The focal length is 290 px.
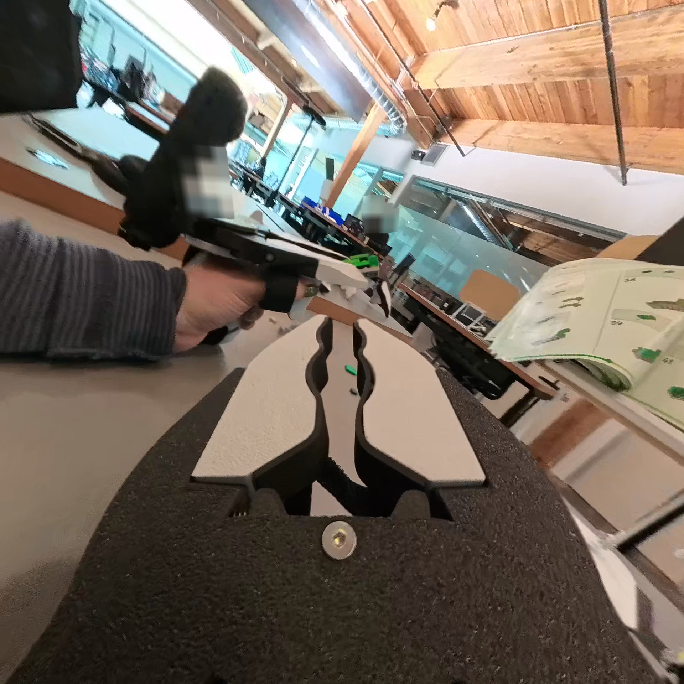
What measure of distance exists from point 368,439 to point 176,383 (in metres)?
0.180

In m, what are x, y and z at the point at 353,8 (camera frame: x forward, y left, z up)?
(3.679, -0.153, 4.277)

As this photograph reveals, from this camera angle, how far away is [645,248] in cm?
39.2

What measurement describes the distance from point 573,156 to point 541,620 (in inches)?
200.20

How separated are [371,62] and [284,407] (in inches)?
224.28

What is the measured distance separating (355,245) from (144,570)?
11.493ft

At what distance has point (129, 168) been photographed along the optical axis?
0.381 metres

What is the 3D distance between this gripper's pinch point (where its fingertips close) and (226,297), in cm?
10.9

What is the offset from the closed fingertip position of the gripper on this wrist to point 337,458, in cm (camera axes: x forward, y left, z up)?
(8.9, 0.4, -10.4)

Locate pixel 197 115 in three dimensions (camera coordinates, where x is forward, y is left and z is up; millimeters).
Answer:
(177, 89, 140)

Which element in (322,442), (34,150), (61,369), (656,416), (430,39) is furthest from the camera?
(430,39)

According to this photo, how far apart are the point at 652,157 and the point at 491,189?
1705 millimetres

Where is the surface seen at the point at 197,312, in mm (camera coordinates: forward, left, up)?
(206, 104, 21)

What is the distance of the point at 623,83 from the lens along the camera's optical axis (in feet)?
9.269

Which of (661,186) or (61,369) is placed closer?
(61,369)

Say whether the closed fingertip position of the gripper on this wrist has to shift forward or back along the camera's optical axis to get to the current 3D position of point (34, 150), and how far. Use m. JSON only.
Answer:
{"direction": "forward", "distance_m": 0.181}

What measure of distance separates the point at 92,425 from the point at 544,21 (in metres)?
4.582

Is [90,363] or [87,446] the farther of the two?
[90,363]

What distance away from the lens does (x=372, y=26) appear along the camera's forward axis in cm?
394.7

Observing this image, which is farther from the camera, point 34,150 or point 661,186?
point 661,186

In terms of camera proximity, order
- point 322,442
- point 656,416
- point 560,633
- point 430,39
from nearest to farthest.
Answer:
1. point 560,633
2. point 322,442
3. point 656,416
4. point 430,39

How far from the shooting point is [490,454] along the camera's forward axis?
0.223ft

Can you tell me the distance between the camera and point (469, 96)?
4327mm

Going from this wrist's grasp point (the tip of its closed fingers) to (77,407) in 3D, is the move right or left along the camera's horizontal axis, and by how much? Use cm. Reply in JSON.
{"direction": "left", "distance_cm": 13.9}

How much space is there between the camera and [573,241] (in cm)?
347.0

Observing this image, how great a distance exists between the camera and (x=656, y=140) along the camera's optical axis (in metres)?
2.997

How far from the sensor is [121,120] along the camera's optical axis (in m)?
0.986
